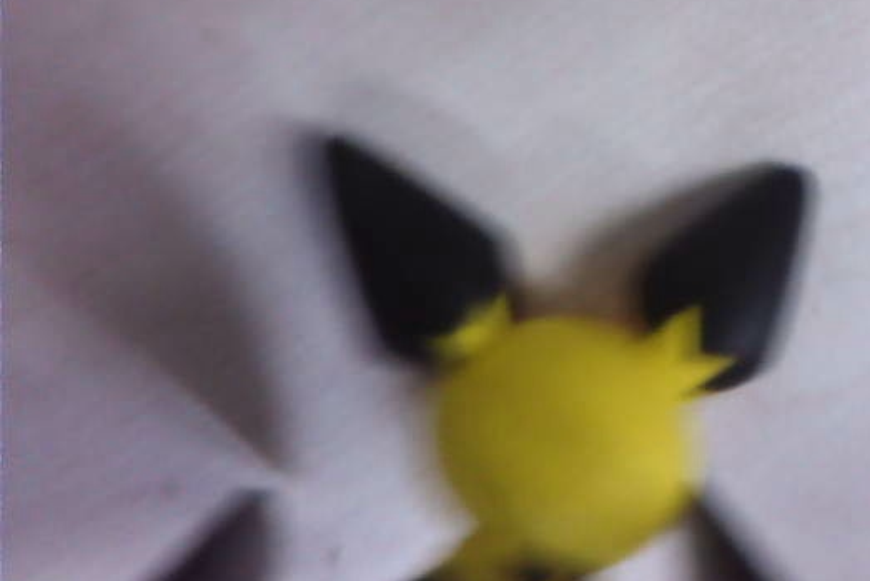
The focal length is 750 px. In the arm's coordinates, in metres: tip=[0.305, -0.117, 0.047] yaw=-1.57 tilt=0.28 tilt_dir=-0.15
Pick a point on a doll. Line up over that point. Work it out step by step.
Doll: pixel (566, 441)
Spot straight below the gripper: (472, 506)
Error right in the image ≈ 0.010 m
Error up in the image ≈ 0.015 m
Image right, in the arm's axes = (cos(yaw), sin(yaw)) = (cos(-1.57), sin(-1.57)) = (0.001, -1.000)
Image up, in the arm's axes = (-sin(yaw), cos(yaw)) = (1.000, 0.001)
Move = error right × image right + error up × image up = 0.010 × (0.001, -1.000) + 0.015 × (1.000, 0.001) = (0.015, -0.010) m
Target = tip + move = (0.305, -0.117) + (0.015, -0.010) = (0.320, -0.127) m
Distance to move = √(0.015² + (-0.010)²) = 0.018 m
Lined up before moving (within 0.02 m)? 0.018 < 0.02, so yes
